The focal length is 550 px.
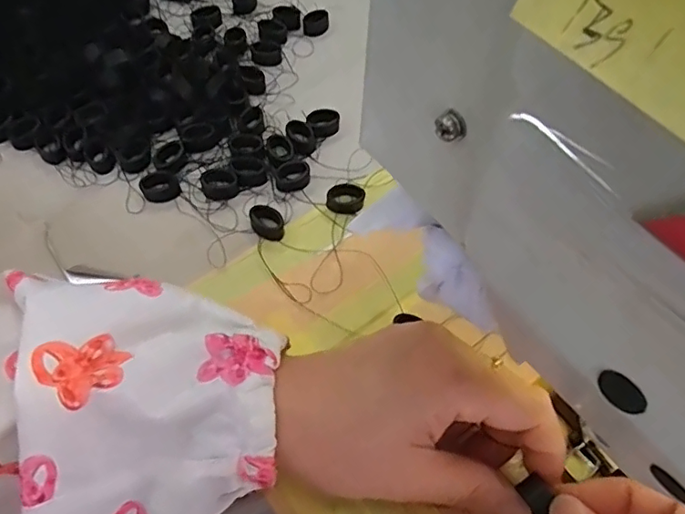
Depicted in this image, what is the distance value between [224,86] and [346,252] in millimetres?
140

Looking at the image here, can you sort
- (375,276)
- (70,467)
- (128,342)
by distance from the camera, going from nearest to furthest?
(70,467) → (128,342) → (375,276)

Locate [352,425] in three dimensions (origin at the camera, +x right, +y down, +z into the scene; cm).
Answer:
(0.3, 6.1, 20.1)

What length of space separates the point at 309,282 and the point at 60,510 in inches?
5.72

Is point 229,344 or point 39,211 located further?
point 39,211

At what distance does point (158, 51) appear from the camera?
1.178 ft

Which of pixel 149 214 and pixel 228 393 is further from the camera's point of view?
pixel 149 214

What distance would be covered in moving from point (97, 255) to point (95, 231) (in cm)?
1.5

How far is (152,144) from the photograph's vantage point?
0.322 metres

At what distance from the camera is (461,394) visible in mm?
196

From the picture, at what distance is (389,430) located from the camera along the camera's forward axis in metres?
0.201

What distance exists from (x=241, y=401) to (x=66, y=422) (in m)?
0.056

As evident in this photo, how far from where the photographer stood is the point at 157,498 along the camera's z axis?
19.8 centimetres

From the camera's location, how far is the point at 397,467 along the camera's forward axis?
207 millimetres

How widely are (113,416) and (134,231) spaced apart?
139 mm

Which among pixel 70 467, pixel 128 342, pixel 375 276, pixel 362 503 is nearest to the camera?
pixel 70 467

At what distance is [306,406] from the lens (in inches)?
7.94

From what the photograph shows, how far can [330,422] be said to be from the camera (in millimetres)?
201

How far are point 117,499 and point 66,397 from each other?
44 millimetres

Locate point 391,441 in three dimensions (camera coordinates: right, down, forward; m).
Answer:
(0.018, 0.067, 0.203)

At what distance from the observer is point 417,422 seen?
0.654 ft

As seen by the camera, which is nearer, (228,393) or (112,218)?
(228,393)

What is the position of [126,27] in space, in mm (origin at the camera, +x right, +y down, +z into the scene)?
(-148, -157, 380)
